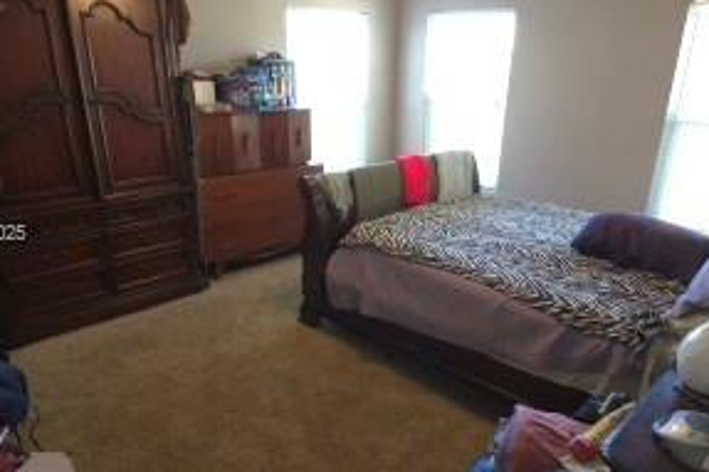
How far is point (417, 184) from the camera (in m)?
3.277
